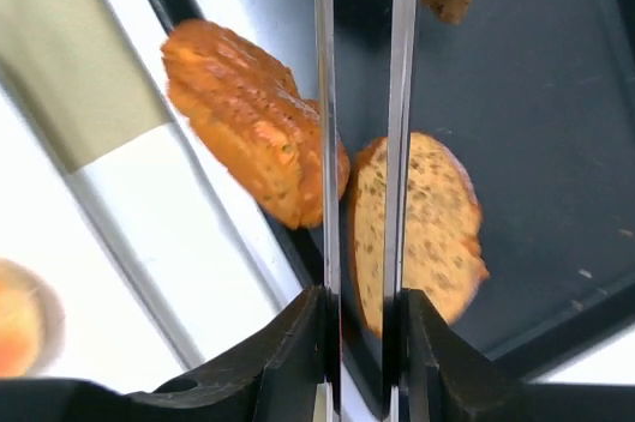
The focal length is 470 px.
<question>Is the brown bread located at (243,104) narrower than a width of 3.9 centimeters?
(A) Yes
(B) No</question>
<answer>(B)</answer>
<question>Hey, the place where the brown bread located at (243,104) is: how would the black rectangular tray located at (552,92) have to move to get there, in the camera's left/right, up/down and forward/back?
(A) 15.6 centimeters right / 2.8 centimeters up / 7.2 centimeters back
(B) 15.6 centimeters left / 2.8 centimeters up / 7.2 centimeters back
(C) 15.6 centimeters right / 2.8 centimeters down / 7.2 centimeters back
(D) 15.6 centimeters left / 2.8 centimeters down / 7.2 centimeters back</question>
<answer>(D)</answer>
<question>The bread slice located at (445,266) doesn't move. Which way, right or left, does the black rectangular tray located at (552,92) need to travel in the image to reach it?
(A) right
(B) left</question>
<answer>(B)</answer>
<question>Is the bread slice down or up from the brown bread as it appears in the image?
(A) down
(B) up</question>
<answer>(A)</answer>
